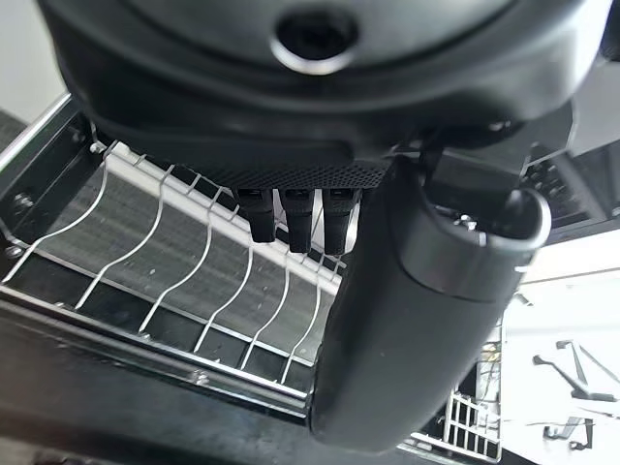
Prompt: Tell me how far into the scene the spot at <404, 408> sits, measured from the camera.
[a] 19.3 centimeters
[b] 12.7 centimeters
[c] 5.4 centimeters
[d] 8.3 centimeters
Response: d

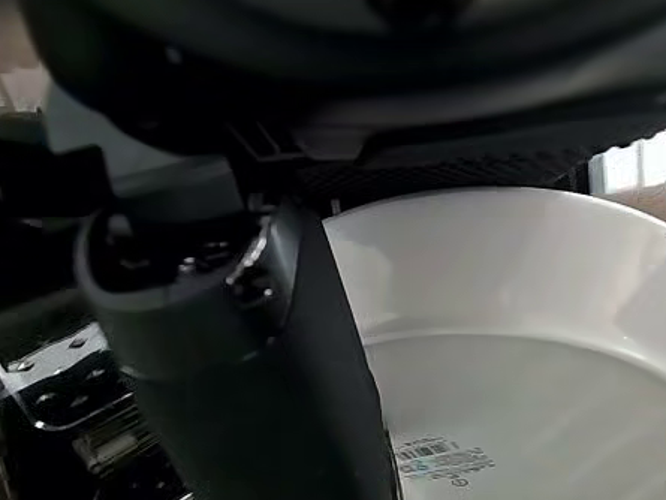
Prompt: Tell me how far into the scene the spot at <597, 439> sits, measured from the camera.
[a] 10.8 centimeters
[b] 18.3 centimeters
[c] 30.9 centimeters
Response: a

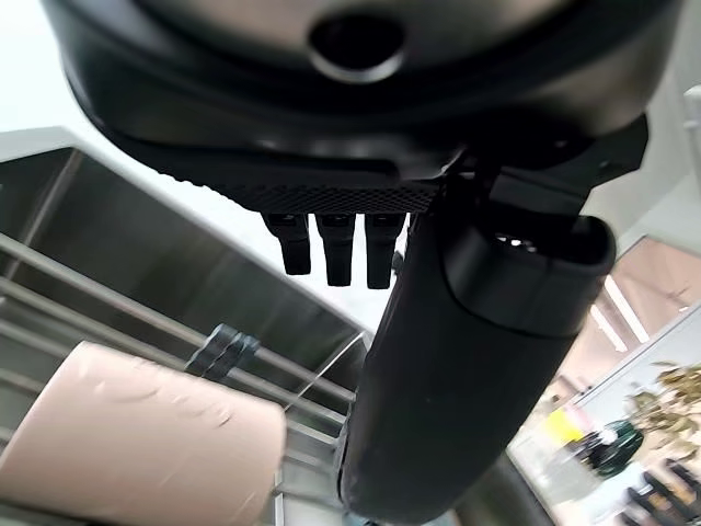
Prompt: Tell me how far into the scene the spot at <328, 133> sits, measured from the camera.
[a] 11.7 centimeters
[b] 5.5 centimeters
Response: b

